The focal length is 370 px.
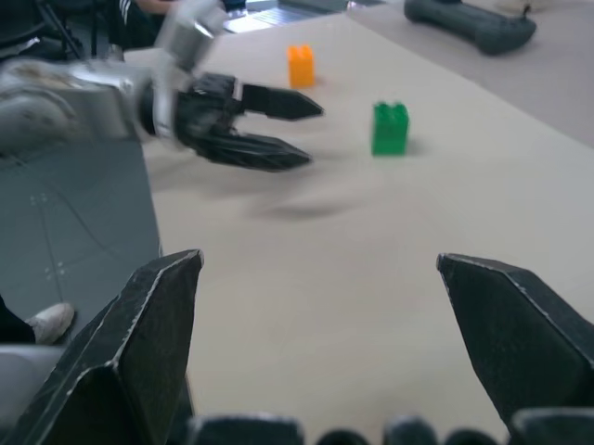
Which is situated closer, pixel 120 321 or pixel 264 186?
pixel 120 321

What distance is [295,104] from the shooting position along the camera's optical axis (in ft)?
1.104

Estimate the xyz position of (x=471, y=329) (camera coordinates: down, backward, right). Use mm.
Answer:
(25, -85, 42)

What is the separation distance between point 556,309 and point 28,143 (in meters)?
0.362

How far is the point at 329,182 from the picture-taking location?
1.039 ft

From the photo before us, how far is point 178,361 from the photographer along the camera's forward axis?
77 millimetres

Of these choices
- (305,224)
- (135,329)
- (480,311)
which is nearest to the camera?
(135,329)

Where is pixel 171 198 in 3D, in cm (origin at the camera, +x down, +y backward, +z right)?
(-2.1, -31.4, -10.5)

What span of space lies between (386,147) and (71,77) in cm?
27.0

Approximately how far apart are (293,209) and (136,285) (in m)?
0.229

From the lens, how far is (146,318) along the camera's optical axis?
0.064 meters

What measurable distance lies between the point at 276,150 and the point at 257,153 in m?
0.014

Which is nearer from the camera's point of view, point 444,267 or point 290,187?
point 444,267

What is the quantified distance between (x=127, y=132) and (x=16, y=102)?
80mm

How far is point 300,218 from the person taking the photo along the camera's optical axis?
0.945ft

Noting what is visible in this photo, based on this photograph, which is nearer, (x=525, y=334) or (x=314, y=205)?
(x=525, y=334)

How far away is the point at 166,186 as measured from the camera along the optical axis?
326mm

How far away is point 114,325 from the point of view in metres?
0.062

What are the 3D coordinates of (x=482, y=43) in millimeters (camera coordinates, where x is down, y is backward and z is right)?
(-248, -499, 259)

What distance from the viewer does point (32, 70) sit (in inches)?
11.02

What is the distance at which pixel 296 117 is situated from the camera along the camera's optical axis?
34.3cm

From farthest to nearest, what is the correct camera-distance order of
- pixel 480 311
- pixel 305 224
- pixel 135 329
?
pixel 305 224 → pixel 480 311 → pixel 135 329

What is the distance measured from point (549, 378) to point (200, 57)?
29.0 cm
